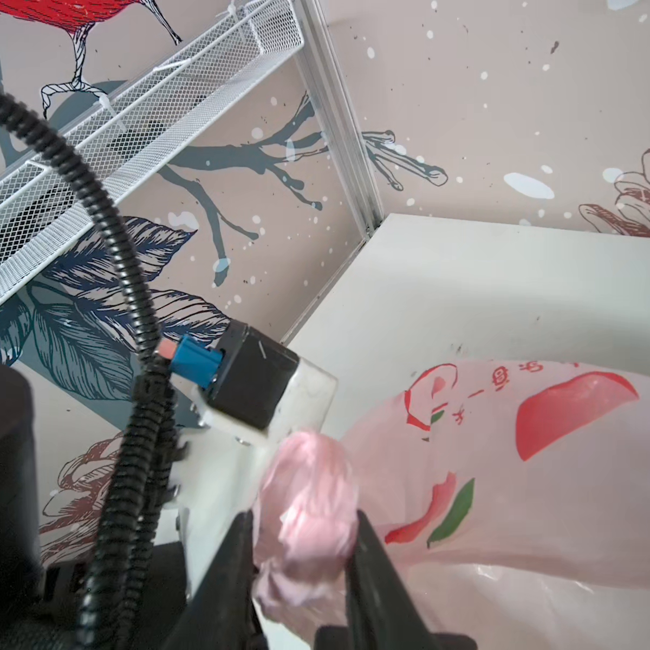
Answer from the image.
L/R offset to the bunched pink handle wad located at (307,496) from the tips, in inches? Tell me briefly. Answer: Roughly 0.1 in to the right.
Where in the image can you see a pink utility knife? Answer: This image doesn't seem to have a pink utility knife in it.
